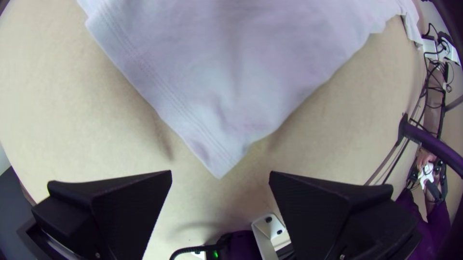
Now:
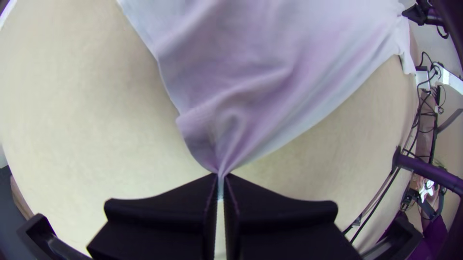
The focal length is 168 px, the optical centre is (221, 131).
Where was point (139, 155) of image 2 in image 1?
[93, 116]
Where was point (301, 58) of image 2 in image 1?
out of view
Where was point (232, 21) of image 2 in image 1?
out of view
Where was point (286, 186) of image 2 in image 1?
[257, 145]
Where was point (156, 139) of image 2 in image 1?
[105, 97]
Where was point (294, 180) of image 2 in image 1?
[269, 138]
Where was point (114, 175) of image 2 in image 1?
[77, 140]
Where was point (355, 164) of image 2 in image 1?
[352, 125]
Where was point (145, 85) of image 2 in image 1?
[93, 48]
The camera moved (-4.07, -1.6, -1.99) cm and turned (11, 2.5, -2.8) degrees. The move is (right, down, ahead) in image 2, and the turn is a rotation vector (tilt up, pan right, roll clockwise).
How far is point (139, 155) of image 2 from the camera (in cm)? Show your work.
Match in image 1: (93, 116)
Lens distortion: too large to triangulate
Estimated depth ~ 11.9 cm
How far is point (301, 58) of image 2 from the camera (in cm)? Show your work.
Match in image 1: out of view, so can't triangulate
Estimated depth ~ 12.2 cm
